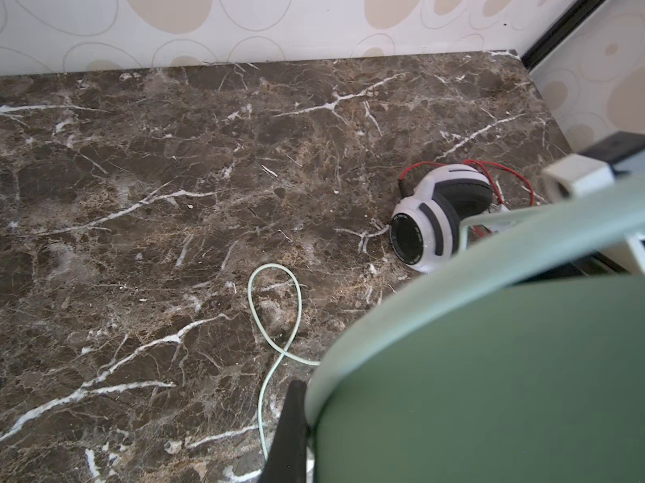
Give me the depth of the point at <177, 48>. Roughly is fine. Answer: 40 centimeters
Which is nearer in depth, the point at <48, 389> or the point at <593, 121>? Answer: the point at <48, 389>
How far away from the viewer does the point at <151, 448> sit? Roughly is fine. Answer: 27 centimeters
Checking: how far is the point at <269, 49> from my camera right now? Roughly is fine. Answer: 45 centimeters
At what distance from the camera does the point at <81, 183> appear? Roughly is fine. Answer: 33 centimeters
